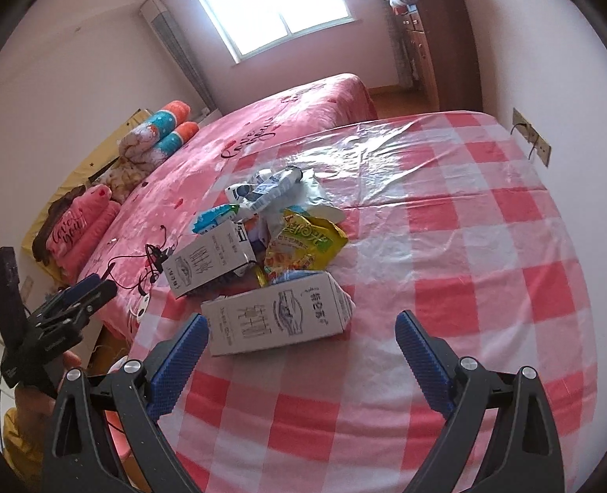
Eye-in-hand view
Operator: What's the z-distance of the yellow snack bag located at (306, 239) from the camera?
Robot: It's about 24.8 centimetres away.
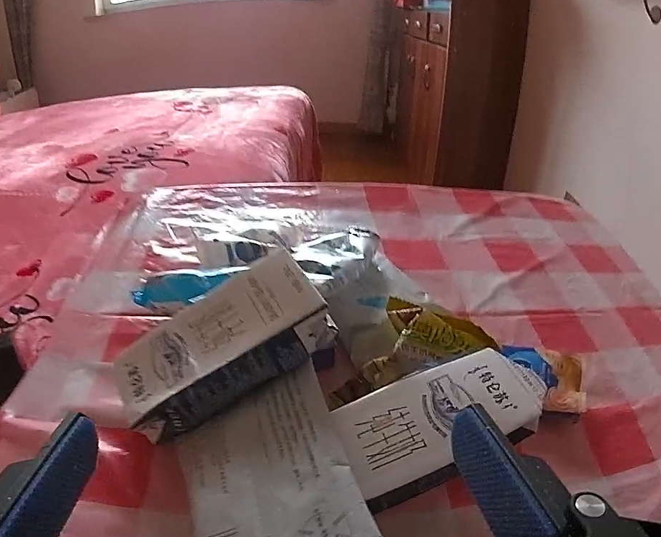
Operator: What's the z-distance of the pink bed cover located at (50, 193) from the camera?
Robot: It's about 76.1 centimetres away.
